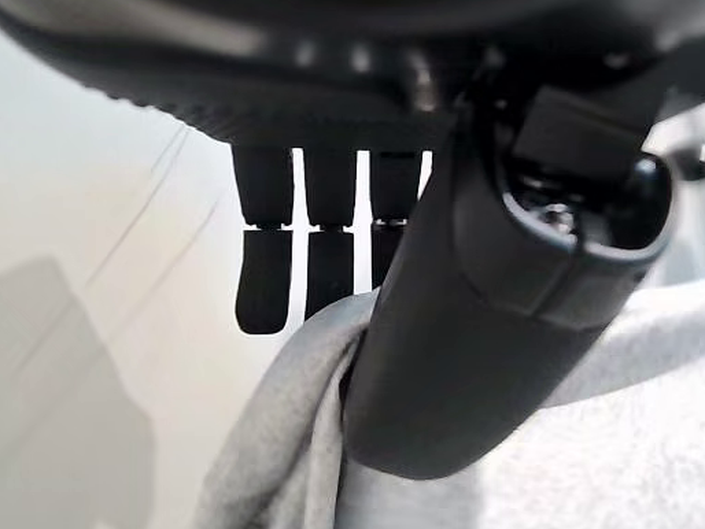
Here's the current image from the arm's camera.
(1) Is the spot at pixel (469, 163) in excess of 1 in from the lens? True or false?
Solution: True
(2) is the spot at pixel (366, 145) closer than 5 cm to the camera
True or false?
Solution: False
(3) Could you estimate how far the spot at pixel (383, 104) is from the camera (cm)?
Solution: 6.2 cm
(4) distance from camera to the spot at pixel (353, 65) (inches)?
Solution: 2.0 in
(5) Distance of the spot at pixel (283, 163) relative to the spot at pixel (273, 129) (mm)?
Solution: 40 mm
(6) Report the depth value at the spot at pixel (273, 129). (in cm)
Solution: 8.3 cm
